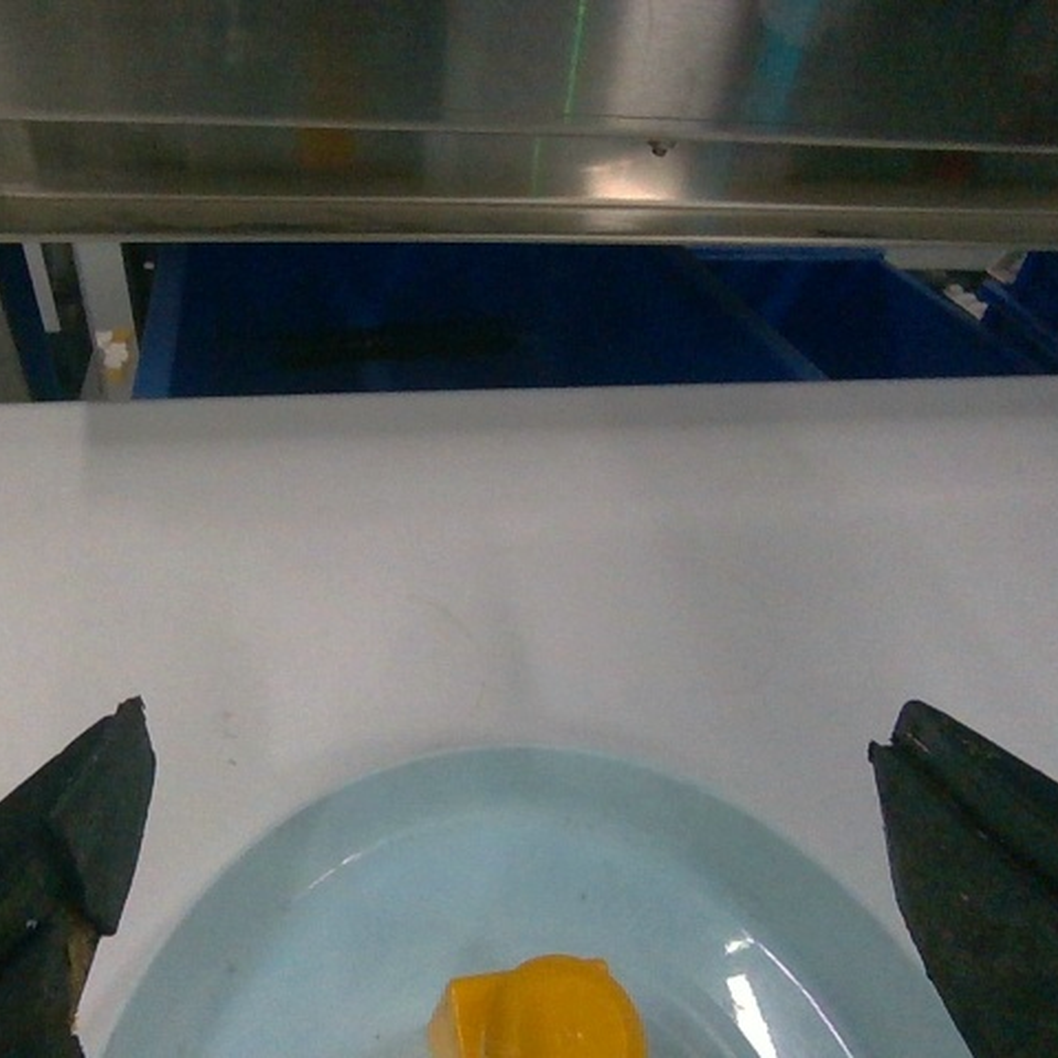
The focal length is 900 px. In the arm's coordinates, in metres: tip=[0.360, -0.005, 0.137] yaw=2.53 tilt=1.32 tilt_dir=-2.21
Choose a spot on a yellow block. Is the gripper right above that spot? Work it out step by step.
Yellow block: pixel (543, 1010)
Spot straight below the gripper: (443, 992)
Gap right in the image ≈ 0.015 m
Gap up in the image ≈ -0.007 m
Image right, in the arm's axes = (cos(yaw), sin(yaw)) = (cos(2.53), sin(2.53)) = (-0.819, 0.574)
Image up, in the arm's axes = (-sin(yaw), cos(yaw)) = (-0.574, -0.819)
Move = gap right × image right + gap up × image up = 0.015 × (-0.819, 0.574) + (-0.007) × (-0.574, -0.819) = (-0.008, 0.014) m
Target = tip + move = (0.360, -0.005) + (-0.008, 0.014) = (0.352, 0.009) m
Length of the move = √((-0.008)² + 0.014²) = 0.016 m
Lined up (within 0.02 m)? 0.016 < 0.02, so yes
